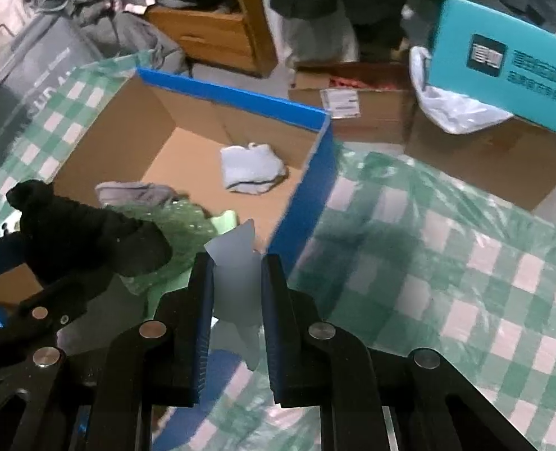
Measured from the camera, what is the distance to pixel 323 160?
276 mm

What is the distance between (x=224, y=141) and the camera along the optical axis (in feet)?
1.265

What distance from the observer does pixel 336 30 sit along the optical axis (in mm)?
699

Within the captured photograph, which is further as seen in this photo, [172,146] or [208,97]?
[172,146]

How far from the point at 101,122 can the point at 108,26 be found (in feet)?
2.197

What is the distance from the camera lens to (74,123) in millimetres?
472

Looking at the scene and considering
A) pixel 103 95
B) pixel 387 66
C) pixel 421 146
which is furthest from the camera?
pixel 387 66

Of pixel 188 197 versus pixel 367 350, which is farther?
pixel 188 197

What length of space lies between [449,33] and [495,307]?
0.335m

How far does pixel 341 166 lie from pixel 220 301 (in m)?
0.264

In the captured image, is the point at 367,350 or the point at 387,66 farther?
the point at 387,66

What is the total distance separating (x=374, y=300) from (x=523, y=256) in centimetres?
16.6

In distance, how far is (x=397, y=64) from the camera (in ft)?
2.206

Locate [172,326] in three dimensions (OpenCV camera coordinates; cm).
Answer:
(-2.6, 2.6, 8.4)

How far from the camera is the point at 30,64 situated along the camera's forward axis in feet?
1.499

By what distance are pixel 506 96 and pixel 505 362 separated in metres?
0.340

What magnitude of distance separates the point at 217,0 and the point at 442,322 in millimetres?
1089

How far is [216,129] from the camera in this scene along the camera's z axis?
1.202 feet

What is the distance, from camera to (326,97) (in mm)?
676

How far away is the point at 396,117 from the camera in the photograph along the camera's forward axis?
68.1 cm

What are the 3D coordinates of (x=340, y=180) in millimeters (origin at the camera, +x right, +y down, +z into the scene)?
(65, -45, 353)

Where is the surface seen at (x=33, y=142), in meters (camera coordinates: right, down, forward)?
(-0.414, -0.130, 0.470)

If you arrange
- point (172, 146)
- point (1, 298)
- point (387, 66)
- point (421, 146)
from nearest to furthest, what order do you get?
point (1, 298) → point (172, 146) → point (421, 146) → point (387, 66)
